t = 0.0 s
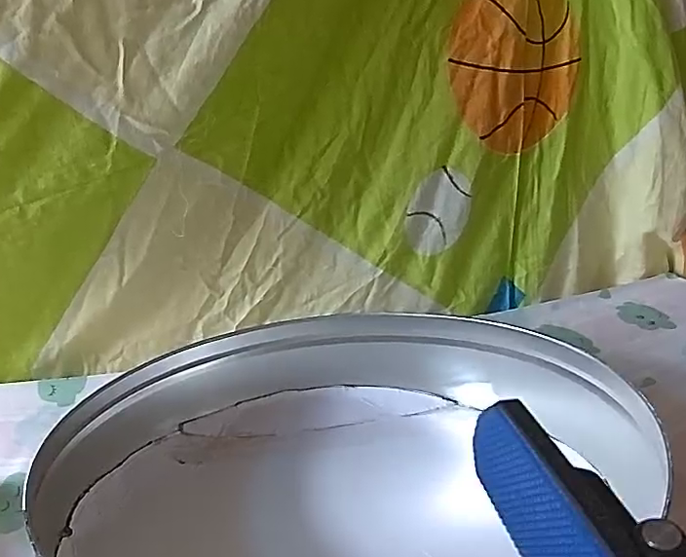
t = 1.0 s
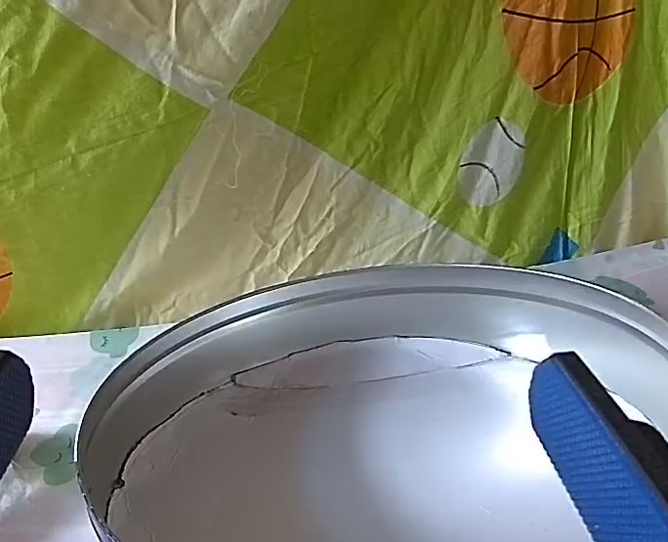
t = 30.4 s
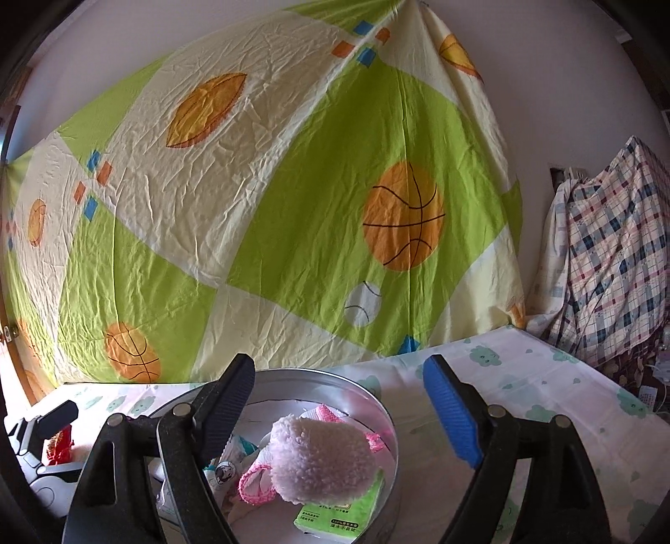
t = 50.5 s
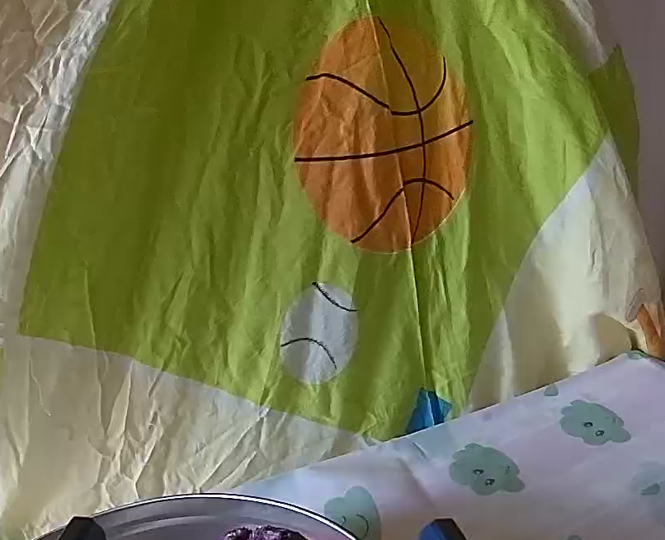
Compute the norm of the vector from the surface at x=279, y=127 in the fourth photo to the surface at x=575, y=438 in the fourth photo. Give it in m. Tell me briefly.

approx 0.289 m

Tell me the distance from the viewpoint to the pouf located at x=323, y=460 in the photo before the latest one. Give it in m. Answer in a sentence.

It's 0.133 m away.

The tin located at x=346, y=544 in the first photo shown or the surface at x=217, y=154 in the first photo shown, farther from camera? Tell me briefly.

Probably the surface at x=217, y=154 in the first photo shown.

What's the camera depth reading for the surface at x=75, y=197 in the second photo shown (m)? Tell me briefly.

0.405 m or so.

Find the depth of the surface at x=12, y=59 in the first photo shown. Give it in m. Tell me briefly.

0.336 m from the camera.

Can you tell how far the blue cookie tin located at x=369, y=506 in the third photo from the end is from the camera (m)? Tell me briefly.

Approximately 0.259 m.

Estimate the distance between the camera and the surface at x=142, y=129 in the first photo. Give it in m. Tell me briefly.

Maybe 0.385 m.

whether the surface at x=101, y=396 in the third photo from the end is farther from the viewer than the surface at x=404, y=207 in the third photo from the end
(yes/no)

no

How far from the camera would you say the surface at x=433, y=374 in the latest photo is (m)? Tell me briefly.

Depth: 0.378 m.

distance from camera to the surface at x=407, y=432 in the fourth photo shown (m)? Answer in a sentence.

I'd estimate 0.379 m.

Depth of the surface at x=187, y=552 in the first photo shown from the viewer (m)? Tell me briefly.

0.249 m or so.

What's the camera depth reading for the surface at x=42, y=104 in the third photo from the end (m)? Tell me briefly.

About 0.367 m.

